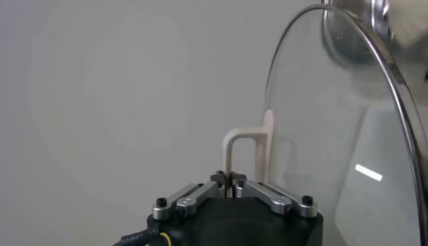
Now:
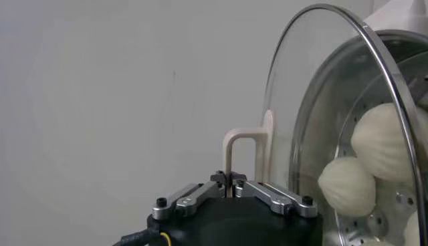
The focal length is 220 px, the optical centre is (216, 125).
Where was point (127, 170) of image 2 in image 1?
[144, 17]
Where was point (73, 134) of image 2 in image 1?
out of view
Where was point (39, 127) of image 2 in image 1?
out of view
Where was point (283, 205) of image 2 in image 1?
on the gripper
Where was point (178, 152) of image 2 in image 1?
out of view
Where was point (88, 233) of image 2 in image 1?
[110, 84]
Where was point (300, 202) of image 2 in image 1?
on the gripper
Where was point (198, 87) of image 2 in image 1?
out of view
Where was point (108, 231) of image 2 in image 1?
[129, 82]
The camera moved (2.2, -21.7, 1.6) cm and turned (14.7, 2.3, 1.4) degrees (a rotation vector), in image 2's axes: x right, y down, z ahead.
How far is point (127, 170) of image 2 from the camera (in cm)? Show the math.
In image 1: (144, 17)
Lens distortion: small
With the camera's turn undone = (144, 17) rotated by (-14.7, -2.3, -1.4) degrees = (139, 81)
Shift in y = 81 - 170 = -89 px
Pixels from centre = 81 - 125 = -44 px
Depth = (focal length × move down - pixels from centre × move ahead) / shift = (220 × (-21.7) - (-44) × 1.6) / (-89) = (-4774 - (-70.4)) / (-89) = -4703.6 / (-89) = 52.8 cm
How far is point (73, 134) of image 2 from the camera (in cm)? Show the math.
In image 1: out of view, so can't triangulate
Estimated depth ≈ 52.4 cm
